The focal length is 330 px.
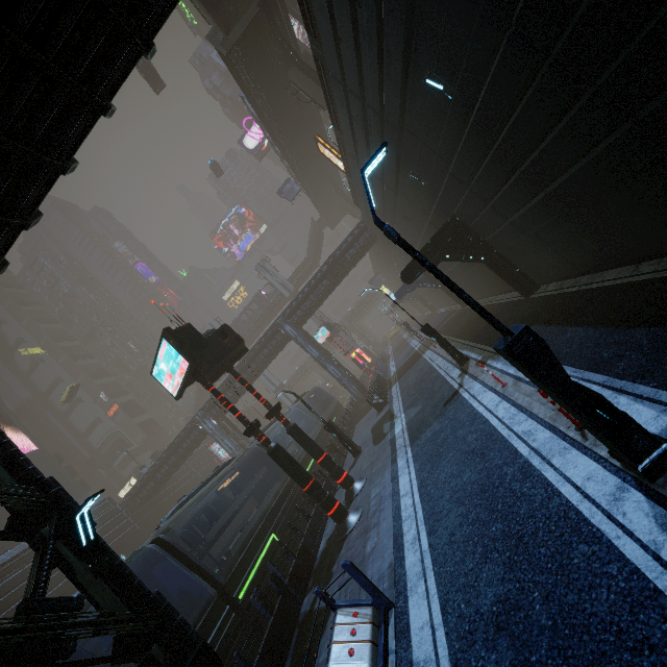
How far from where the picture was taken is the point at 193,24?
75.6 metres

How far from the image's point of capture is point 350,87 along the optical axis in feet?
40.4

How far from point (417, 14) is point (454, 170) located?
16.2 ft

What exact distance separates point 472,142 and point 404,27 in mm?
3402

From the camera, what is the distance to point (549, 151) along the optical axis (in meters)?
7.90

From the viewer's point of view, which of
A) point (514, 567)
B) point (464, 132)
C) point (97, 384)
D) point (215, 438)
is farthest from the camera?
point (97, 384)

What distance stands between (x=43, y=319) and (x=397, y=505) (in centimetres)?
9352

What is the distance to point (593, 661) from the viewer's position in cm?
343

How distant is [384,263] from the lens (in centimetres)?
4503

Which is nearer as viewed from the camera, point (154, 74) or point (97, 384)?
point (154, 74)

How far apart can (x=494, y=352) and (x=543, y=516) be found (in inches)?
334

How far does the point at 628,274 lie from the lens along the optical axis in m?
8.88

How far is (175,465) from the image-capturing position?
36844mm

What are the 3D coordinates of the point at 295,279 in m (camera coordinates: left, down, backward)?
(6.70, -9.46, -58.78)

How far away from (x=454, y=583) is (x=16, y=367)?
307 ft

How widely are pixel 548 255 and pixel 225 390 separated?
30.9 meters

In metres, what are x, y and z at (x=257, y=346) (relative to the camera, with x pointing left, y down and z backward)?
(8.01, 1.38, -35.38)

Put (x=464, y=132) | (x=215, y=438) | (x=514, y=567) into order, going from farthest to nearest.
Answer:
1. (x=215, y=438)
2. (x=464, y=132)
3. (x=514, y=567)

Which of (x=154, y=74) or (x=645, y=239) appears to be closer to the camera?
(x=645, y=239)

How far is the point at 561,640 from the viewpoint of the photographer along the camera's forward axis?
3.81m

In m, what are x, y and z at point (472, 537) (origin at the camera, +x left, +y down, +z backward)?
(-2.61, 3.83, -6.27)

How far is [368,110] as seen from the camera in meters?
12.8
